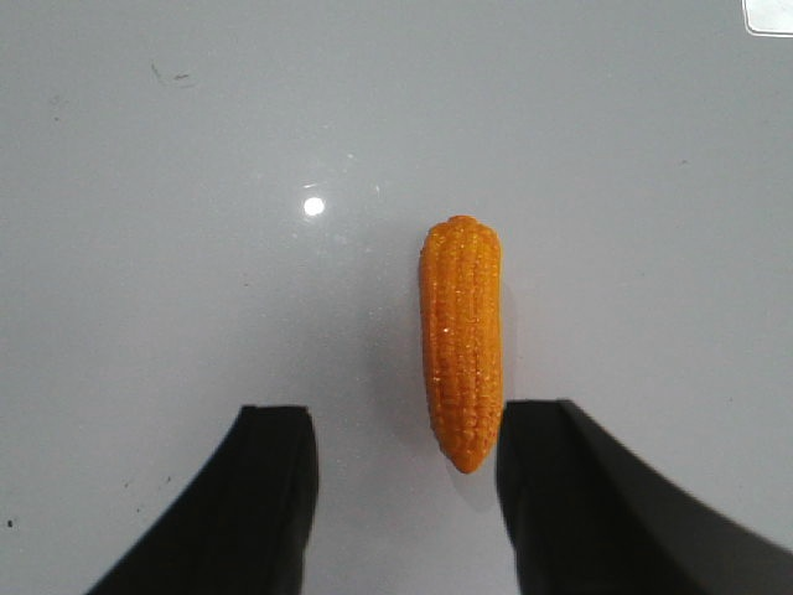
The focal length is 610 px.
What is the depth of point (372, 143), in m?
0.412
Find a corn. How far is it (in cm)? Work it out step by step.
Position in the image: (461, 253)
Endpoints: (459, 216), (464, 472)
Size in the image = sqrt((464 - 459)^2 + (472 - 216)^2) = 256 px
Physical size: about 13.7 cm
Depth = focal length * physical size / size in the image = 610 * 13.7 / 256 = 32.6 cm
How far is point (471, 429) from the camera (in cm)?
30.2
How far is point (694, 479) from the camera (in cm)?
31.8
